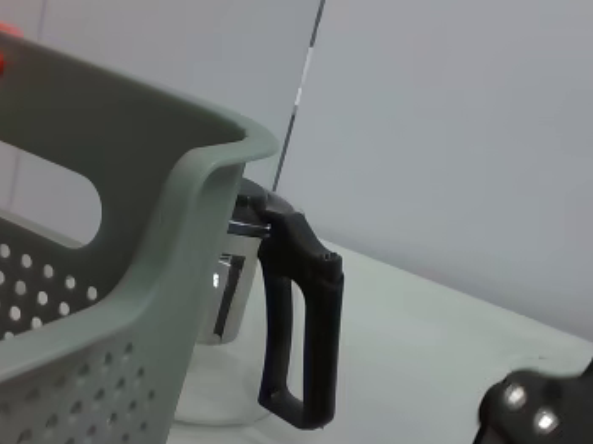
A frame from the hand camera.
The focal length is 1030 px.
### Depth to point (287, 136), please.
942 mm

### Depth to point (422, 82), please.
893 mm

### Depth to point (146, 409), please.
290 mm

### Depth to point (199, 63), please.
770 mm

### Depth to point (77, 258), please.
358 mm

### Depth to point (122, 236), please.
348 mm

